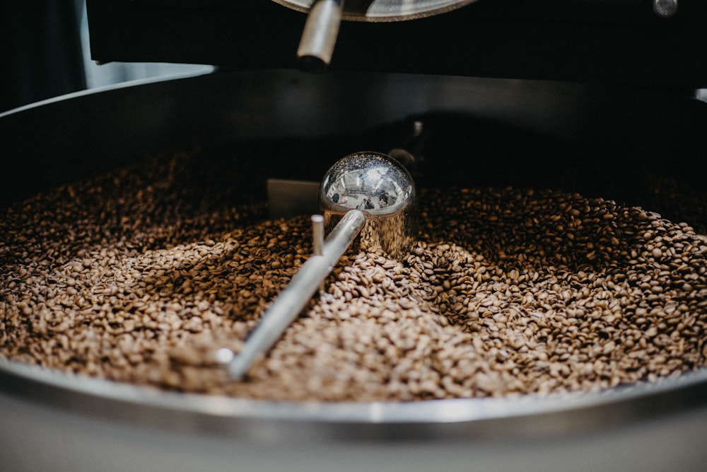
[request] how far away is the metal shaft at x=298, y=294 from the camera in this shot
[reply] Approximately 70.8 cm.
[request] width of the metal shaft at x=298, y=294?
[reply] Approximately 2.2 cm.
